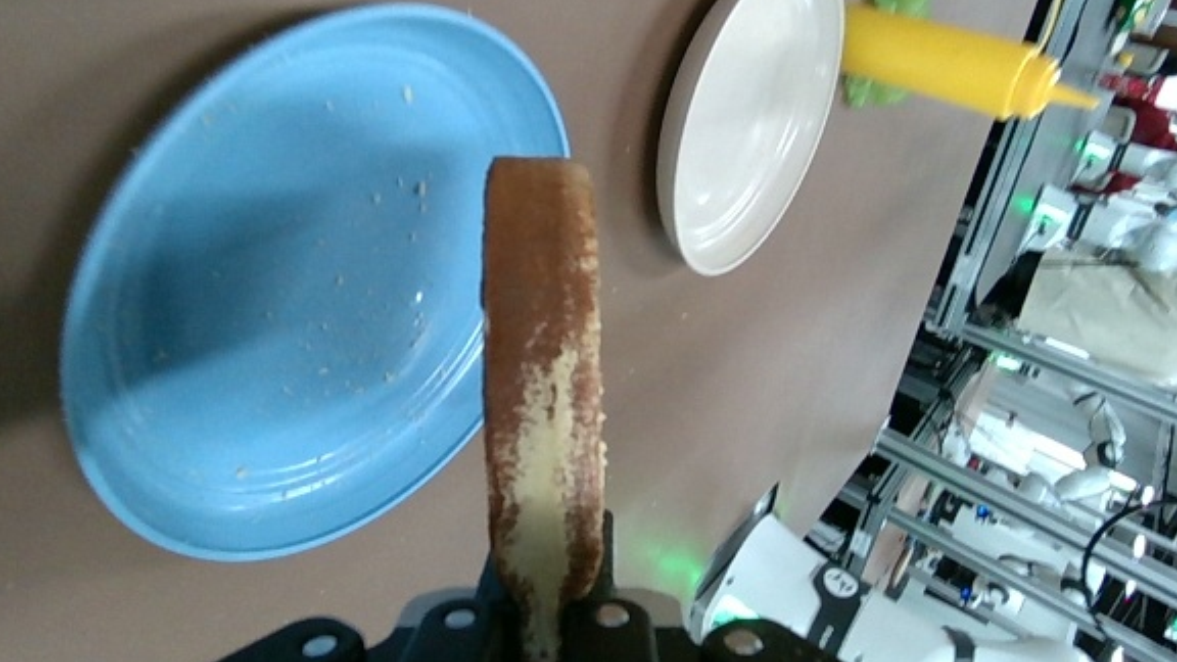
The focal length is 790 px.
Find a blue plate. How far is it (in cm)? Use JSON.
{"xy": [272, 374], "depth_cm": 26.8}
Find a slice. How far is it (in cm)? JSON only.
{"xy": [544, 446], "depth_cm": 11.9}
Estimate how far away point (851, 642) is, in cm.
84.7
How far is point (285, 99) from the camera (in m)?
0.234
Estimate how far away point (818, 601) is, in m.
0.879
